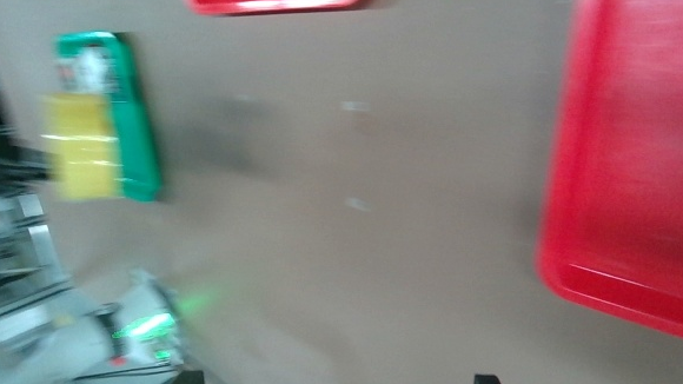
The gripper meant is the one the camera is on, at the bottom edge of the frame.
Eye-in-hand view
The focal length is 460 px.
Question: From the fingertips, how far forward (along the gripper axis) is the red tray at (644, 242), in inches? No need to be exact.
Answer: Around 10 inches forward.

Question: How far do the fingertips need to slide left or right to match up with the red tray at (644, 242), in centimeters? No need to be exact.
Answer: My estimate is 26 centimeters right.

